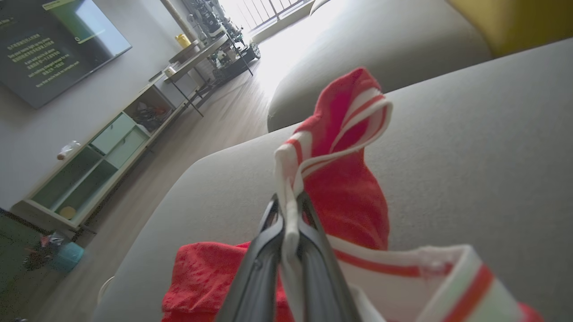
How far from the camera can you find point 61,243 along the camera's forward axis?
5.302ft

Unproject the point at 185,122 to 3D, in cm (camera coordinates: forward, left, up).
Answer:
(250.7, 114.0, 42.7)

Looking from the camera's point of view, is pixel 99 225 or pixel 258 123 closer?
pixel 258 123

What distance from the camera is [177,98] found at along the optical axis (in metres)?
2.45

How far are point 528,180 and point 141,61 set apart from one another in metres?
3.25

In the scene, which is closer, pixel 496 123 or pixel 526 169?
pixel 526 169

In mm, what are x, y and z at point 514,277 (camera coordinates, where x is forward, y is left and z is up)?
(151, -164, -85)

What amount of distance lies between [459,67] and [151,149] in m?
2.81

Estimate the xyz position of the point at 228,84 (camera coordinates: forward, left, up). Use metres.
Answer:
(2.643, 0.689, 0.903)

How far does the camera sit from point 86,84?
81.30 inches

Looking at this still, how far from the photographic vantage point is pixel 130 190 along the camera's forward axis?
6.589 ft

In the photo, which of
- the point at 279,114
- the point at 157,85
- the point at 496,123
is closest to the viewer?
the point at 496,123

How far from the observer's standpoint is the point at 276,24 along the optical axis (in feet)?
10.26

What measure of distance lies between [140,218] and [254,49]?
7.198 ft

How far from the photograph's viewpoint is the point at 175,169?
5.693ft

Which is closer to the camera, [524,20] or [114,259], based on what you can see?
[524,20]

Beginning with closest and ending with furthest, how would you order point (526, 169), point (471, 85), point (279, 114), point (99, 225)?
1. point (526, 169)
2. point (471, 85)
3. point (279, 114)
4. point (99, 225)

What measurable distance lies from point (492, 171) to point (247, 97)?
192.0 centimetres

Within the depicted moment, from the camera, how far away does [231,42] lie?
2.37 metres

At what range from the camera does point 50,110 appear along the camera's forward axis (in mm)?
1823

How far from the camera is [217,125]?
6.215 feet

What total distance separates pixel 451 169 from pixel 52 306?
2.37 m

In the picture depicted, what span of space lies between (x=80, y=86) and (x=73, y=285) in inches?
68.00
